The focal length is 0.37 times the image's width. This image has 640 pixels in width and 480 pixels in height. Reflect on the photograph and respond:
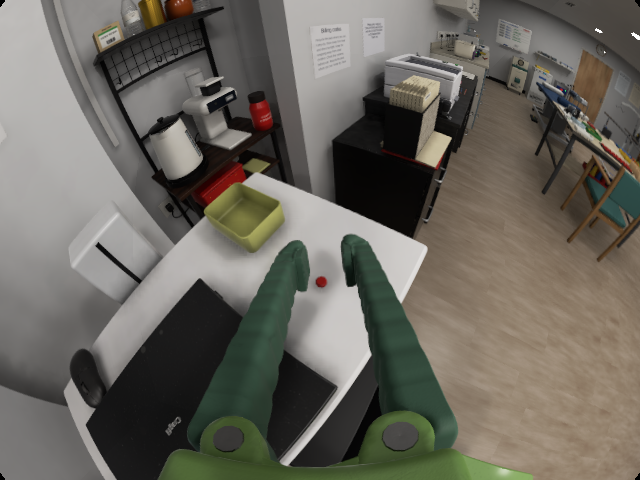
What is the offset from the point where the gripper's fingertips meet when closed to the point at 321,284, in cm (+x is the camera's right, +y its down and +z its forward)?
(-0.3, 3.6, 5.9)

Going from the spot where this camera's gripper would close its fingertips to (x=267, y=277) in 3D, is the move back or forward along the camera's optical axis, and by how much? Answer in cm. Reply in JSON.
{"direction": "back", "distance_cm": 6.5}

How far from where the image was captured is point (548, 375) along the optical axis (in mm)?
769

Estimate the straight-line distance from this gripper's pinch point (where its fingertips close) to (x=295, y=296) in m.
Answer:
0.087

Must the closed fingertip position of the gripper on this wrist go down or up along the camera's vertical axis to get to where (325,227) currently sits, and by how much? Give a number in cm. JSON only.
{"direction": "up", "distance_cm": 3.7}

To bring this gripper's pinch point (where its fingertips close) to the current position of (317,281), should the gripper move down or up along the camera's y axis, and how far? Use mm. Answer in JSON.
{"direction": "down", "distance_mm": 33}

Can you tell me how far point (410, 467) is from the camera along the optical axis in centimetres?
2.9

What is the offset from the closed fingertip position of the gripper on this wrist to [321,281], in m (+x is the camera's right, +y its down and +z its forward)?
(-0.003, 0.033, 0.061)

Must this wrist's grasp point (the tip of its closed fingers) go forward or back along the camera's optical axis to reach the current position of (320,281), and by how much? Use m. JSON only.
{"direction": "forward", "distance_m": 0.061}

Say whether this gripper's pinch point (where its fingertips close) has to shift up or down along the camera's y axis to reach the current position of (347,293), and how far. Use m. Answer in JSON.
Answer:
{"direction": "down", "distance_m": 0.048}

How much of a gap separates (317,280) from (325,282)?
1.0 centimetres

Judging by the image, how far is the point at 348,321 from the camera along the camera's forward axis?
10.52 inches

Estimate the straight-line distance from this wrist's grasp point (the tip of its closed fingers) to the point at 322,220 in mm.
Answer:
138

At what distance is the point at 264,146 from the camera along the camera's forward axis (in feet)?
4.426

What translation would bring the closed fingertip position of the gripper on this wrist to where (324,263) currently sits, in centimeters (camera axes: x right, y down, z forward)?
(0.1, 1.3, 8.4)

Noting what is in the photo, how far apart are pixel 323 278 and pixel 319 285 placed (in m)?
0.010

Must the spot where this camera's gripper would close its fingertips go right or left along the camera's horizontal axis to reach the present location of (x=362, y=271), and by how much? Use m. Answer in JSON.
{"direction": "right", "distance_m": 0.024}

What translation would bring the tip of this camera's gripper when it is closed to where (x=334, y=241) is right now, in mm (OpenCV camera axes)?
(16, -16, 104)

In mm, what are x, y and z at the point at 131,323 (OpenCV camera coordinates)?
(-297, 131, 277)

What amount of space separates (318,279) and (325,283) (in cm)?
1.0
